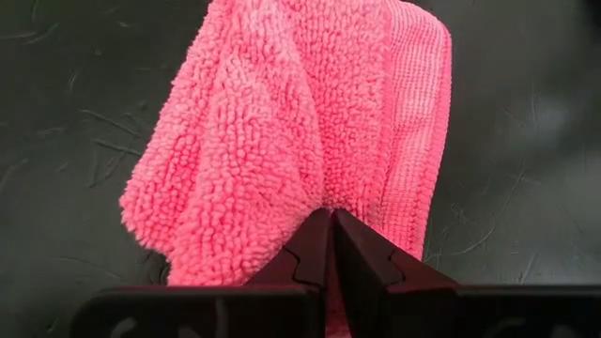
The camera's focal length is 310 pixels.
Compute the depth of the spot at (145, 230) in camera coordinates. ~9.1 cm
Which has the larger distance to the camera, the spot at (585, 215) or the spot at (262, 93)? the spot at (585, 215)
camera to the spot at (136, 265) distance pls ~9.2 cm
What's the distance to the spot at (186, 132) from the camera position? ~9.9 cm
